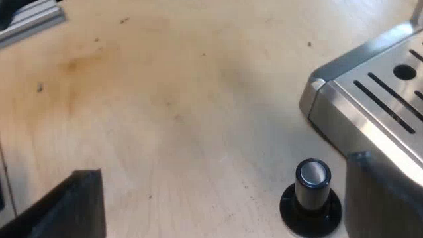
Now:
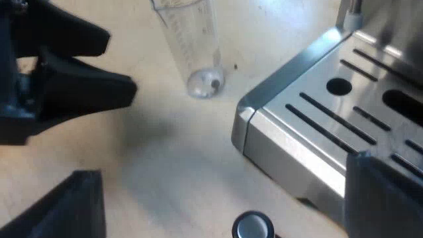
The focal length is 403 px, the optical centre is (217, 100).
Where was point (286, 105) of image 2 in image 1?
[355, 81]
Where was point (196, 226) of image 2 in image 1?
[259, 170]
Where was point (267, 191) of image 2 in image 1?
[324, 153]
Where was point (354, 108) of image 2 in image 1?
[415, 92]
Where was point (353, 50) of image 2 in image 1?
[422, 43]
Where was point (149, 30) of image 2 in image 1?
[236, 2]
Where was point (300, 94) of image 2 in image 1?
[369, 74]
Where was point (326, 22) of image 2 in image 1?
[400, 15]
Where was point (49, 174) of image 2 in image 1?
[143, 110]
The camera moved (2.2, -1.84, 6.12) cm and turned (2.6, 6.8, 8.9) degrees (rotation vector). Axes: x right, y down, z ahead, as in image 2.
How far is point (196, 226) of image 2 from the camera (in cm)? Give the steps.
Same point in image 1: (259, 170)
Lens distortion: small
With the camera's turn undone = (259, 170) rotated by (-2.6, -6.8, -8.9) degrees = (223, 185)
Disparity in y = 185 − 226 = -41 px
Pixels from centre = 185 − 100 = 85 px
Depth = (focal length × move down − pixels from centre × move ahead) ÷ disparity = (403 × (-1.84) − 85 × 6.12) ÷ (-41) = (-741.52 − 520.2) ÷ (-41) = -1261.72 ÷ (-41) = 30.8 cm
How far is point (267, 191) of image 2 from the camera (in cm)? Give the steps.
Same point in image 1: (324, 153)
Lens distortion: small
With the camera's turn undone = (324, 153) rotated by (-2.6, -6.8, -8.9) degrees = (283, 157)
Disparity in y = 157 − 191 = -34 px
Pixels from centre = 157 − 100 = 57 px
Depth = (focal length × move down − pixels from centre × move ahead) ÷ disparity = (403 × (-1.84) − 57 × 6.12) ÷ (-34) = (-741.52 − 348.84) ÷ (-34) = -1090.36 ÷ (-34) = 32.1 cm
